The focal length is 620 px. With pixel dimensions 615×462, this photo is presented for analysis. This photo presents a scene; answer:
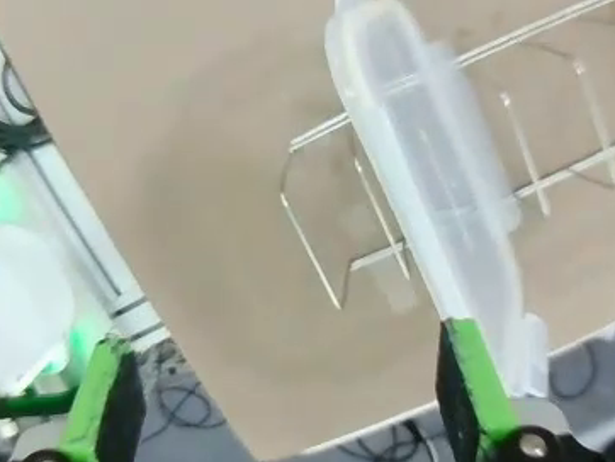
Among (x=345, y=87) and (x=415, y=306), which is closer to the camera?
(x=345, y=87)

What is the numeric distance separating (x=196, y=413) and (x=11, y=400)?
3.460 feet

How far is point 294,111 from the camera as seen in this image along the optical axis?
370mm

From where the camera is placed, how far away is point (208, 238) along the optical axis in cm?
40.0

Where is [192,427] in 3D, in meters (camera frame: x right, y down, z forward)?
(-0.302, 0.518, 1.555)

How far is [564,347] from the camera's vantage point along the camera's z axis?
40.1cm

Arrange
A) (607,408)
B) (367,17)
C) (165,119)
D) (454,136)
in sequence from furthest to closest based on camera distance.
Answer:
(607,408) > (165,119) > (454,136) > (367,17)

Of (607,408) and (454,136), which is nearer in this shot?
(454,136)

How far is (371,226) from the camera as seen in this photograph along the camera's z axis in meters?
0.39

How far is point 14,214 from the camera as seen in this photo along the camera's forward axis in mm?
553

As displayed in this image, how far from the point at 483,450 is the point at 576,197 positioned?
30.7cm

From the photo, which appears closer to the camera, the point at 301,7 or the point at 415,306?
the point at 301,7

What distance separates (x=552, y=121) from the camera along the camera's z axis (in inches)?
14.03

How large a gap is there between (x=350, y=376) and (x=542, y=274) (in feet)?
0.49

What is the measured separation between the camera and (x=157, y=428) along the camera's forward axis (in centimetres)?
157.0

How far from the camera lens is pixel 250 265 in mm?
404

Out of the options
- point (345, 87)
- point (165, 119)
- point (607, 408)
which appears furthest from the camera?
point (607, 408)

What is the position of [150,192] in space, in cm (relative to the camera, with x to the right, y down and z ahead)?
(-10.3, -2.5, 39.3)

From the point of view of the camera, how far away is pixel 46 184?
21.59 inches

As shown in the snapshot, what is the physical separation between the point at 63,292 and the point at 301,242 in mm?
287

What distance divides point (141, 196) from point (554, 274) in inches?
10.92

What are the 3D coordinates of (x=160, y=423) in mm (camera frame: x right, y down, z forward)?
(-392, 515, 1562)

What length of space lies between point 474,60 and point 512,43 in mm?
26
